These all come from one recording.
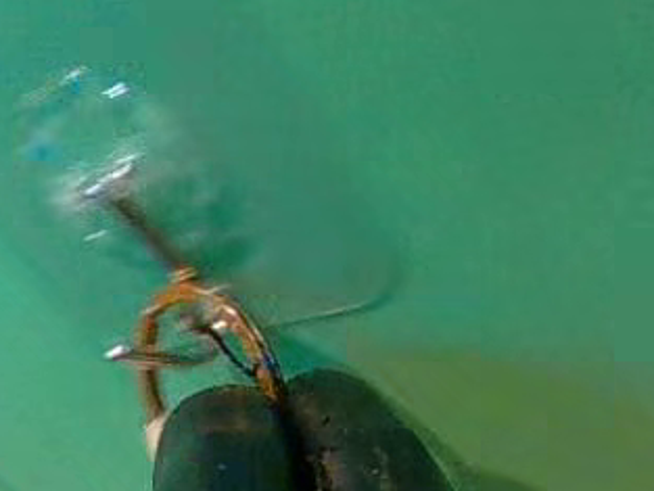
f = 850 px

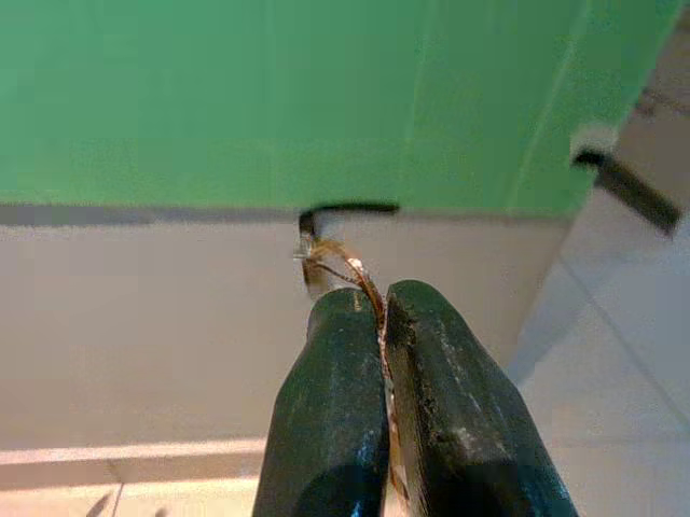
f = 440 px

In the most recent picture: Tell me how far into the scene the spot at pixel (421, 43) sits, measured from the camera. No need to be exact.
13 inches
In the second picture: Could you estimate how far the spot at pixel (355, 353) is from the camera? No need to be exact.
3 inches
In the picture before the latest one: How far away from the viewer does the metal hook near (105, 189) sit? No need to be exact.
4 inches
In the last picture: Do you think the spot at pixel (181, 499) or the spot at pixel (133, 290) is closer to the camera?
the spot at pixel (133, 290)
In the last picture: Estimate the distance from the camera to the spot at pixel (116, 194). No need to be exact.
16 inches
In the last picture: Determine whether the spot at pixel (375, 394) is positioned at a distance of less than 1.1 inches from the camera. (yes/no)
no
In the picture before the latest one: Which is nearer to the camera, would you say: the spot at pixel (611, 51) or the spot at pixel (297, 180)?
the spot at pixel (611, 51)
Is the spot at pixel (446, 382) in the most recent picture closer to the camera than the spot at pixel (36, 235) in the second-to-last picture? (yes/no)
yes
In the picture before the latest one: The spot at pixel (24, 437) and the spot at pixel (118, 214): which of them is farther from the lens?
the spot at pixel (24, 437)
